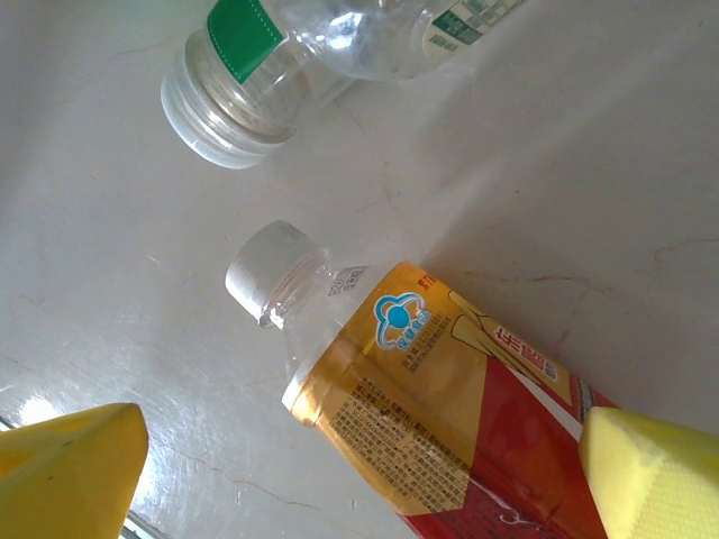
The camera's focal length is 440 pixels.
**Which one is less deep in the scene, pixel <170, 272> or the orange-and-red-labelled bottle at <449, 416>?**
The orange-and-red-labelled bottle at <449, 416>

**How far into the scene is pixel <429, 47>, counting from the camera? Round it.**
11 centimetres

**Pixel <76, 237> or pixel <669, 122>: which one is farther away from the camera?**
Pixel <76, 237>

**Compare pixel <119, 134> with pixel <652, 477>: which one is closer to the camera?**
Pixel <652, 477>

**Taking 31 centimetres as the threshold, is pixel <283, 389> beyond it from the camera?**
No

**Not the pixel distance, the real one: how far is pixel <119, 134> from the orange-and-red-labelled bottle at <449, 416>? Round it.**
18 centimetres

